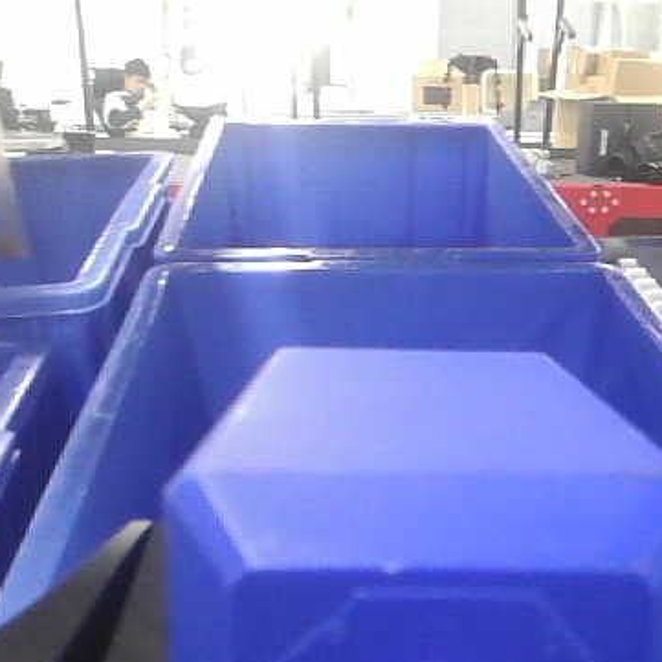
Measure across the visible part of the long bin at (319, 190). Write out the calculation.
True size ≈ 34.5 cm
Edges: (182, 190), (551, 190)
Size in the image = 551 - 182 = 369 px
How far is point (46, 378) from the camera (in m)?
0.545
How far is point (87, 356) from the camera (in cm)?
57.6
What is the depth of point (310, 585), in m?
0.065
